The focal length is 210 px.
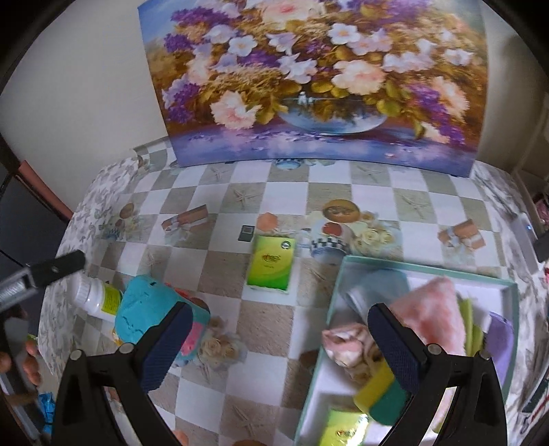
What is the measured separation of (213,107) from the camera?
11.52 inches

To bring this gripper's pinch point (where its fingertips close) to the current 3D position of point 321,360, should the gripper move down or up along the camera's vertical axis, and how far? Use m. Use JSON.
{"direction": "down", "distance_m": 0.086}

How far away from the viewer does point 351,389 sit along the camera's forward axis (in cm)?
17.8

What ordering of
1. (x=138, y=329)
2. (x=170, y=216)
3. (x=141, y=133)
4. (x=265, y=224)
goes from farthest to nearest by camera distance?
(x=141, y=133), (x=170, y=216), (x=265, y=224), (x=138, y=329)

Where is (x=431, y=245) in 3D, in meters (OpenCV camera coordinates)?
(0.210, 0.006, 0.234)

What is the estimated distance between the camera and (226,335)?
0.764 feet

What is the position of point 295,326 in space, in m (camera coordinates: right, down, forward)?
(0.020, 0.097, 0.225)

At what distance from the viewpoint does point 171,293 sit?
18.0 cm

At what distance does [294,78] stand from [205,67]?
14.8cm

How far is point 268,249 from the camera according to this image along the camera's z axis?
24.9cm

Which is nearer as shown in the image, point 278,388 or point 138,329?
point 138,329

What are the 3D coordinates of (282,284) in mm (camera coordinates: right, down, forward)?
(5, 47, 228)

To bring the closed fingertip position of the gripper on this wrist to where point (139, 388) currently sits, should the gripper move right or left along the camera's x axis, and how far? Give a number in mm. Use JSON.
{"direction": "left", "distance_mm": 45}

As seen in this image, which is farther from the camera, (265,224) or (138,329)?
(265,224)

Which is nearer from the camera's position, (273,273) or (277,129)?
(273,273)

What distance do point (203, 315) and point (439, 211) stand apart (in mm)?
363

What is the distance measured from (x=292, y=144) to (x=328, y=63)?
15.2 cm

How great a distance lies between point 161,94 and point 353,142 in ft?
1.173

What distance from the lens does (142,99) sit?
35.0 cm

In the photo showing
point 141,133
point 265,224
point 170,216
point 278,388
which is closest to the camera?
point 278,388

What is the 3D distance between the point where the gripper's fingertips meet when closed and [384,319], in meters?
0.066

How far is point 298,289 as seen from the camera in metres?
0.245

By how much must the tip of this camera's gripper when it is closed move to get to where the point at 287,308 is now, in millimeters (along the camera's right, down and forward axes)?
(9, 41, 107)

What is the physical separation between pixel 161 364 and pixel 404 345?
0.328 feet

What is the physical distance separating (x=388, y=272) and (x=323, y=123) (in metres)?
0.237

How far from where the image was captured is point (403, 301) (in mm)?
145

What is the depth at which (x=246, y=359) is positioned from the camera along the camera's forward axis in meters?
0.216
